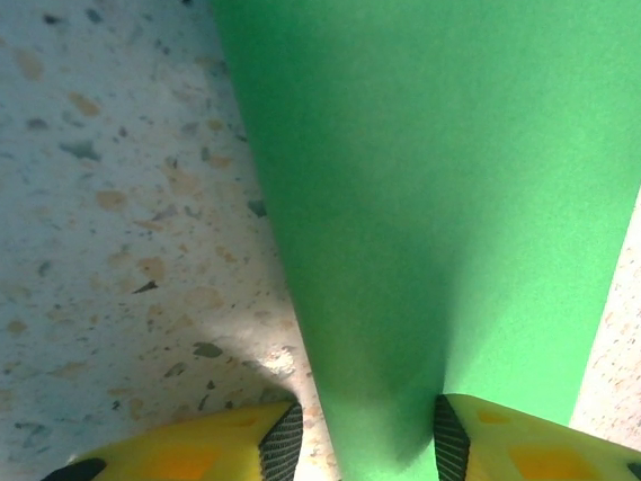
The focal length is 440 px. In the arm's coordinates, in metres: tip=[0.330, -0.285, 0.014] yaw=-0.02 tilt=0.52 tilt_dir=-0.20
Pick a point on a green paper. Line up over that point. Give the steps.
Green paper: at (448, 153)
Going straight down, the gripper lands at: (361, 412)
Error right in the picture ≈ 0.017 m
Error up in the picture ≈ 0.054 m
Picture right, in the arm's axes = (cos(yaw), sin(yaw)) = (cos(-0.02), sin(-0.02)) = (1.000, -0.020)
Picture up, in the arm's axes = (-sin(yaw), cos(yaw)) = (0.020, 1.000)
Move = error right * picture right + error up * picture up = 0.017 * (1.000, -0.020) + 0.054 * (0.020, 1.000) = (0.018, 0.054) m
Target = tip + move = (0.330, -0.285) + (0.018, 0.054) = (0.348, -0.231) m
Distance to move = sqrt(0.018^2 + 0.054^2) = 0.057 m
Already lined up (within 0.02 m)? 0.057 >= 0.02, so no
